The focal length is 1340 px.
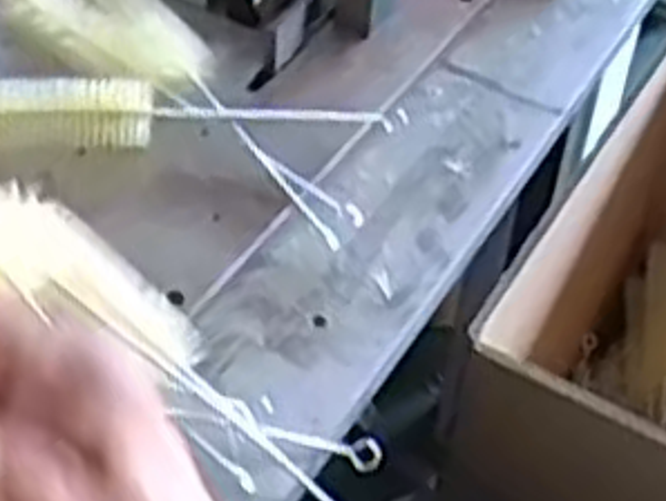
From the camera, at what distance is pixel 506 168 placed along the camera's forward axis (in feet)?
2.331

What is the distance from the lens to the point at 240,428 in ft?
1.858

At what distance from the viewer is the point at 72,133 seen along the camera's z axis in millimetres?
676

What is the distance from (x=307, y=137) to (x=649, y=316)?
1.460ft

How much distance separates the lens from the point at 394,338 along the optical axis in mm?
617

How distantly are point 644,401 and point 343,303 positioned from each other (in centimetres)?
48.0

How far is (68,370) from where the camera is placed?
0.312 m

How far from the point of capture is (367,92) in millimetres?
745

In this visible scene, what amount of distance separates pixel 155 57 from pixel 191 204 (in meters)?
0.092

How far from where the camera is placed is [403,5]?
779mm

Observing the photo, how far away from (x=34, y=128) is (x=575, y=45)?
1.062ft

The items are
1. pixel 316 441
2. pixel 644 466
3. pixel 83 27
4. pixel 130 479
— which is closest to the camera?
pixel 130 479

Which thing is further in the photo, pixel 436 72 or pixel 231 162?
pixel 436 72

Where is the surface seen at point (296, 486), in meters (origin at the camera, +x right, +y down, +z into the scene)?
(-0.015, 0.096, 0.555)

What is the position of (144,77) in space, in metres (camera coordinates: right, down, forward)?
(-0.099, -0.091, 0.701)

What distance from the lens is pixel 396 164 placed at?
70.6 centimetres

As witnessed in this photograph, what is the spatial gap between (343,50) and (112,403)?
475mm

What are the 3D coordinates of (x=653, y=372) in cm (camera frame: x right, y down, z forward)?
(24.5, 9.3, 103.1)

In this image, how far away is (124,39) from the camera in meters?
0.705

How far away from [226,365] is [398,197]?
0.461 feet

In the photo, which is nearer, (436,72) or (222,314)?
(222,314)

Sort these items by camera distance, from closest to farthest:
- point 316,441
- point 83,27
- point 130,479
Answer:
point 130,479
point 316,441
point 83,27
